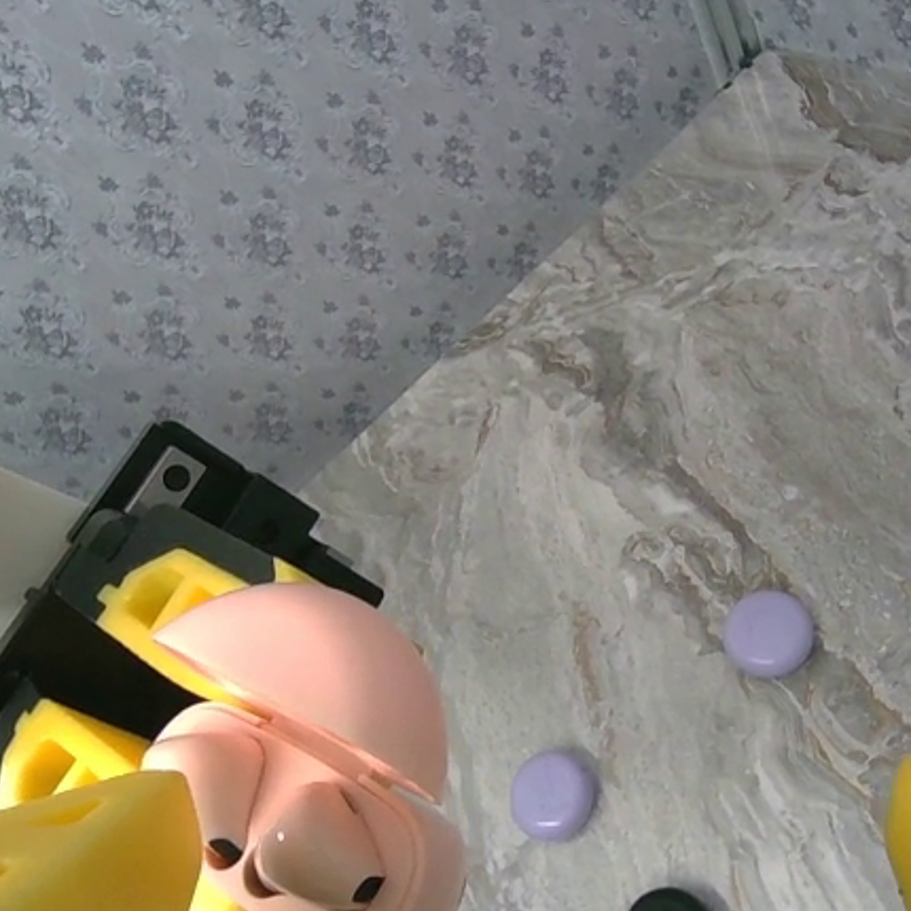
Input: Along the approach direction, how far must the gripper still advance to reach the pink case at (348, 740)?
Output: 0.011 meters in the pointing direction.
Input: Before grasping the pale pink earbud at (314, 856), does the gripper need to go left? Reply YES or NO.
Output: YES
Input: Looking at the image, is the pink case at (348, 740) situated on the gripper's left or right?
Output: Left!
